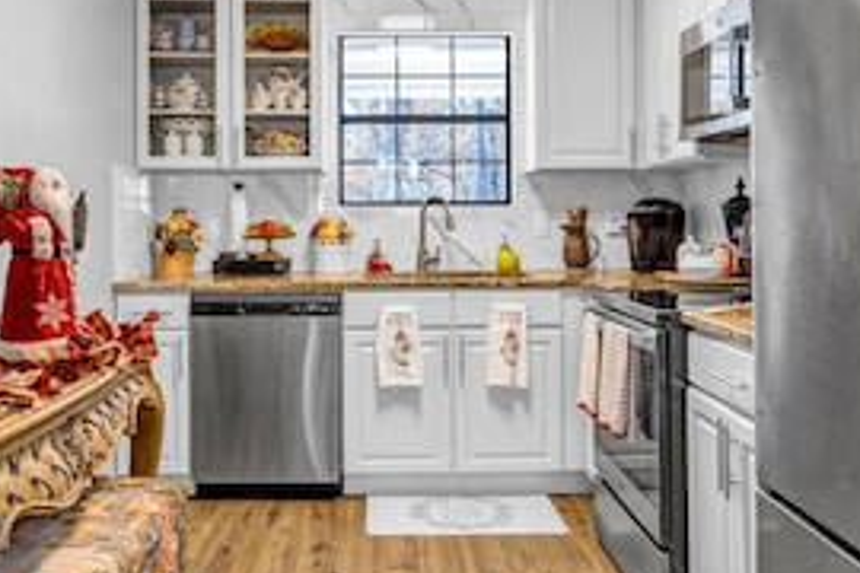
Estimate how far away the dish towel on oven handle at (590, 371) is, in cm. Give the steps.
Opposite edges: (593, 312), (586, 415)
True size ≈ 36.9 cm
Apparent size = √((593 - 586)² + (415 - 312)²) = 103 px
Focal length ≈ 950 px
Depth = focal length · true size / apparent size = 950 · 36.9 / 103 = 340.3 cm
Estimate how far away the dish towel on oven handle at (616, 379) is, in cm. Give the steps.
Opposite edges: (614, 322), (614, 437)
True size ≈ 37.4 cm
Apparent size = 437 - 322 = 115 px
Depth = focal length · true size / apparent size = 950 · 37.4 / 115 = 309.0 cm
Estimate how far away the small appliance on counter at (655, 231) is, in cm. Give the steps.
Opposite edges: (655, 197), (655, 273)
True size ≈ 34.0 cm
Apparent size = 273 - 197 = 76 px
Depth = focal length · true size / apparent size = 950 · 34.0 / 76 = 425.0 cm
